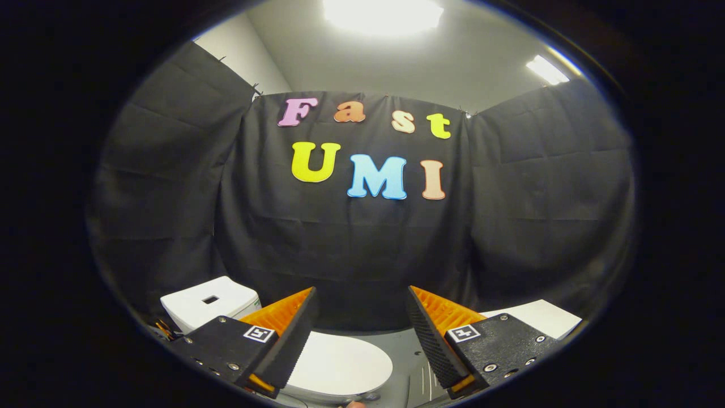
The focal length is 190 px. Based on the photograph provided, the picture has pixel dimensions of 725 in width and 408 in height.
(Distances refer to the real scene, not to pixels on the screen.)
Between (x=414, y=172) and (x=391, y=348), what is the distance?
1348 mm

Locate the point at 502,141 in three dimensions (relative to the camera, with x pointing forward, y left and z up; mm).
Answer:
(849, -833, 500)

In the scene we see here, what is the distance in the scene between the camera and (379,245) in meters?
1.075

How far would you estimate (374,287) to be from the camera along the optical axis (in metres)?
1.062

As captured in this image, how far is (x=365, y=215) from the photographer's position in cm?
108.2

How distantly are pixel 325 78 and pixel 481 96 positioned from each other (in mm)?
2485

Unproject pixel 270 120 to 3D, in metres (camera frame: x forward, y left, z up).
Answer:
(1.092, 0.730, 0.783)

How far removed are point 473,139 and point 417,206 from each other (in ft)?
2.407

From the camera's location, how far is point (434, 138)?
117.8 cm

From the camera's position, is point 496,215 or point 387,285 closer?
point 496,215

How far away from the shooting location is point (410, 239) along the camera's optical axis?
1100 millimetres

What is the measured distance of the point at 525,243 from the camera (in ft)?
2.028

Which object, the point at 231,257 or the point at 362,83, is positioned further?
the point at 362,83

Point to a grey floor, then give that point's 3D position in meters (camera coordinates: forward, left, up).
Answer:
(405, 345), at (0.906, -0.250, -1.032)

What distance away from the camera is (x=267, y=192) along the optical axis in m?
1.041

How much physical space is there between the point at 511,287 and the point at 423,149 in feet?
3.633

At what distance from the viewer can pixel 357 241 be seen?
3.483 ft

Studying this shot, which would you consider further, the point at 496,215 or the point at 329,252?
the point at 329,252
